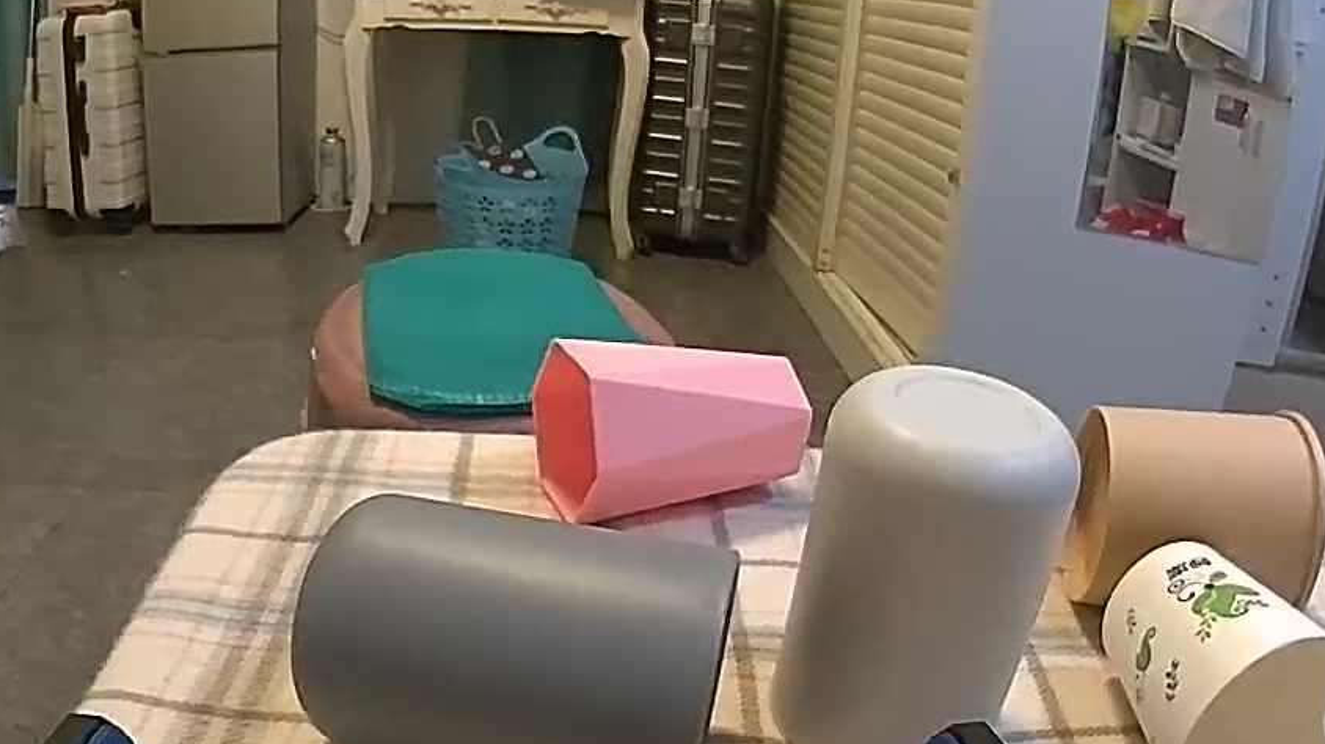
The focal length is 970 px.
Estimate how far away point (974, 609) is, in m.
0.216
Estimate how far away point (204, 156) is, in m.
2.469
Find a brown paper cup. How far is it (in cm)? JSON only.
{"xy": [1234, 481], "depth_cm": 26.6}
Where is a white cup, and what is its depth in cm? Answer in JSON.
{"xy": [1226, 672], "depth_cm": 19.6}
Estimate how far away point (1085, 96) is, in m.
1.153
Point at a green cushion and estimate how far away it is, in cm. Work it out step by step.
Pixel: (459, 325)
Edge pixels: (363, 330), (635, 330)
Apparent span = 635 - 363 = 272 px
Actual span: about 18.8 cm
Depth = focal length * actual span / apparent span = 970 * 18.8 / 272 = 67.0 cm
